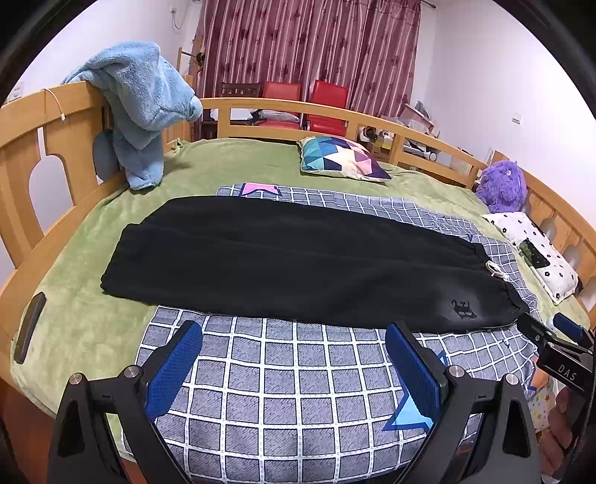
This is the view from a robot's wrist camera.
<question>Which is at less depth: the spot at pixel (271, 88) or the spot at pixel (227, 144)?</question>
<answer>the spot at pixel (227, 144)</answer>
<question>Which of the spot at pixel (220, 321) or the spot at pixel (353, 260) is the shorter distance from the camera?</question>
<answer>the spot at pixel (220, 321)</answer>
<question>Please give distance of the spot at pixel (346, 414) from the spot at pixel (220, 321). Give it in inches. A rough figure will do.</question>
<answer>8 inches</answer>
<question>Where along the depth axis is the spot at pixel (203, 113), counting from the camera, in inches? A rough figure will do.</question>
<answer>63 inches</answer>
